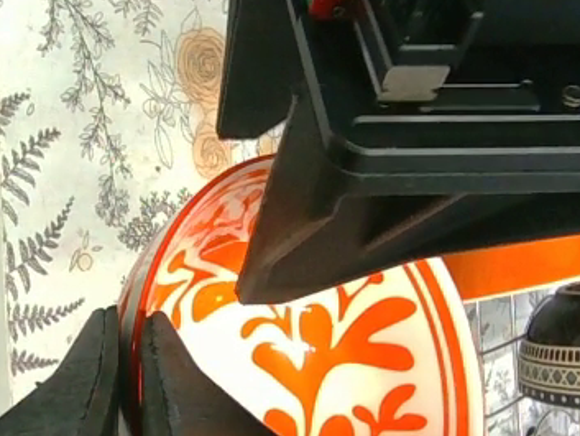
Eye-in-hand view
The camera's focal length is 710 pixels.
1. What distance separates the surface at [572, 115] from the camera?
About 119 mm from the camera.
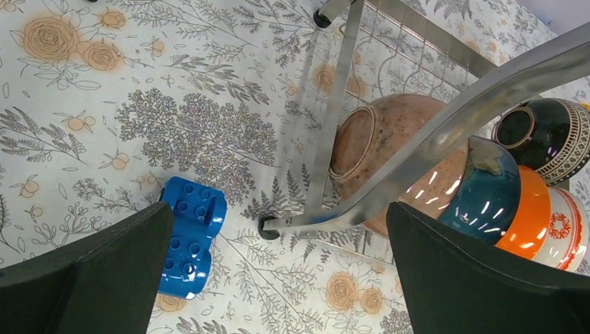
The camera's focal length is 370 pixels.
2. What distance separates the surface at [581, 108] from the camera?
About 421 mm from the camera.
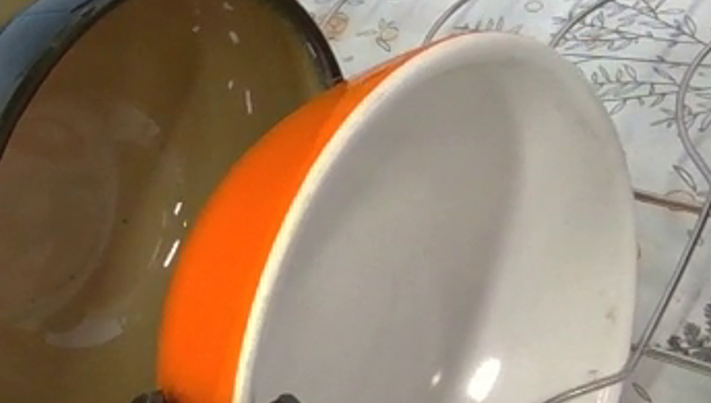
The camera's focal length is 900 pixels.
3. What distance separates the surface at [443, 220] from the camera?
About 178 mm from the camera.
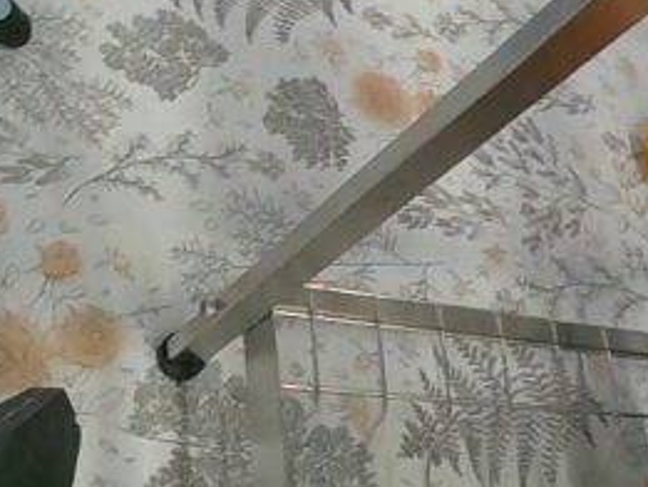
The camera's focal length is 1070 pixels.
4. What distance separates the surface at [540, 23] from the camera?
About 285 mm from the camera.
